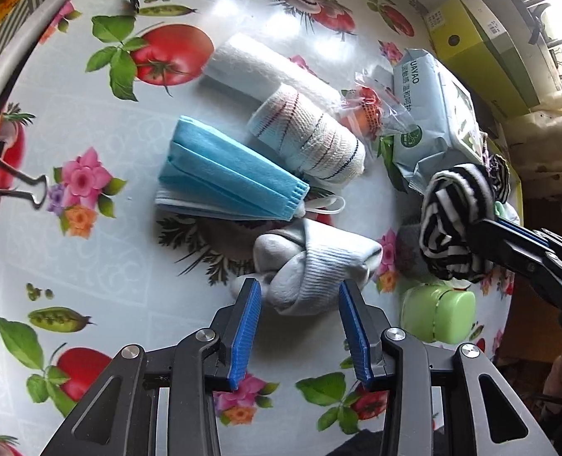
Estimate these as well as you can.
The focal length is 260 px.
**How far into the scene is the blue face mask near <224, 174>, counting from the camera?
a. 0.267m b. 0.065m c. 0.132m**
c

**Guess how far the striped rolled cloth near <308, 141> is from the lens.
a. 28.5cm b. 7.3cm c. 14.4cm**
c

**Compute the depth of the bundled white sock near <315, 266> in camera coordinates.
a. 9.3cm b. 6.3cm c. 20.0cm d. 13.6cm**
d

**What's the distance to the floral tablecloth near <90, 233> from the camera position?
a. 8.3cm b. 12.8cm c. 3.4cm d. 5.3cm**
b

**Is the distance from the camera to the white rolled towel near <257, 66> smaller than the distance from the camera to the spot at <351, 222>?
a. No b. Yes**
b

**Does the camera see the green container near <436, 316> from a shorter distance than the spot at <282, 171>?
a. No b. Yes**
a

